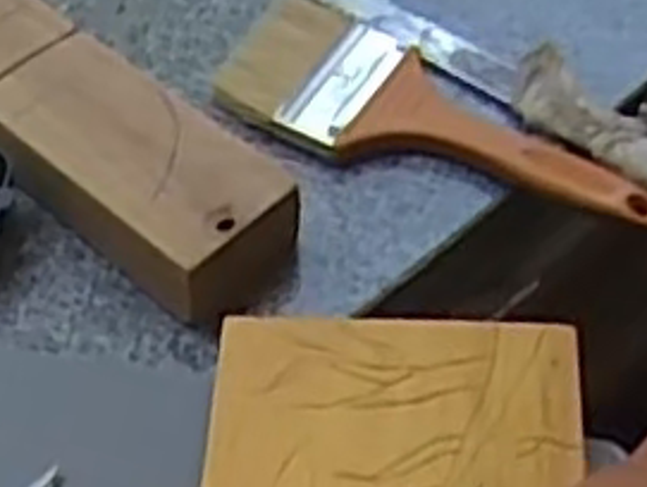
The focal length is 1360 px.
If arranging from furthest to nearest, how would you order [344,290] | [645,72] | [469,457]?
[645,72] > [344,290] > [469,457]

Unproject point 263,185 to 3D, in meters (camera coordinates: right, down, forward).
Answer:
(-0.021, -0.021, 0.488)

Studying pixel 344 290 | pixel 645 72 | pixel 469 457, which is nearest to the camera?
pixel 469 457

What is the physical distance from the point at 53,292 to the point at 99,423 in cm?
7.2

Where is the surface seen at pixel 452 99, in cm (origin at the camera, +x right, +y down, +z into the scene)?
(5.2, -5.9, 56.0)

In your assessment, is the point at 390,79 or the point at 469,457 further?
the point at 390,79

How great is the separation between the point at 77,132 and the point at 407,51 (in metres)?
0.147

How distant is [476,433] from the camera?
424 millimetres

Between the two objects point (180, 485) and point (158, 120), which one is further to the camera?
point (158, 120)

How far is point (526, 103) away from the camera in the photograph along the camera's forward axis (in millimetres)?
556

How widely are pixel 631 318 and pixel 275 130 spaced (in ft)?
2.718

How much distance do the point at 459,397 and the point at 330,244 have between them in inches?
4.17

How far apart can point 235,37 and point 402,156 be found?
0.333ft

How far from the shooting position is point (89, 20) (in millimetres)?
600

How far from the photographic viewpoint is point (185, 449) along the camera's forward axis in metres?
0.452

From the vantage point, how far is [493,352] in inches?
17.42

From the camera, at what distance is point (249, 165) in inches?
19.38

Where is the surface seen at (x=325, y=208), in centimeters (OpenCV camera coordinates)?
(0.1, -1.3, 52.8)

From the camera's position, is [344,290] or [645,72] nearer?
[344,290]

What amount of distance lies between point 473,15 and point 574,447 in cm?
23.6

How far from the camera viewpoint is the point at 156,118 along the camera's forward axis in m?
0.508

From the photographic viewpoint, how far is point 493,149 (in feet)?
1.766

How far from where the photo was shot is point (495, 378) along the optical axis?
437 mm
